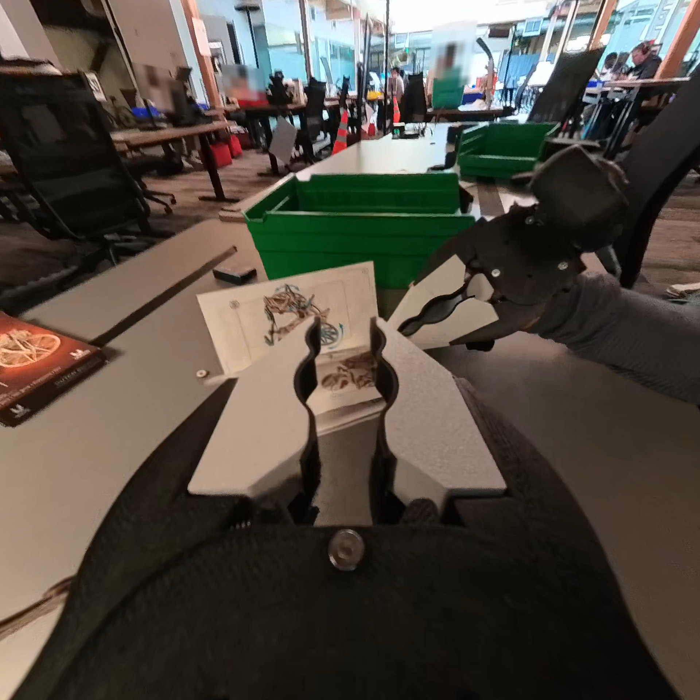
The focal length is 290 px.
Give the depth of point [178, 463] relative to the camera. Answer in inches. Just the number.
2.7
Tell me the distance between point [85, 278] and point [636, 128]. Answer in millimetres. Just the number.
6092
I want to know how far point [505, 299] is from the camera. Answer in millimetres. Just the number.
223
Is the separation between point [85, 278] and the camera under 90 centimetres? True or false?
false
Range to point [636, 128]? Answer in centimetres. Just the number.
369.5
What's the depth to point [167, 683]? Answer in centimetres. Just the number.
3.7
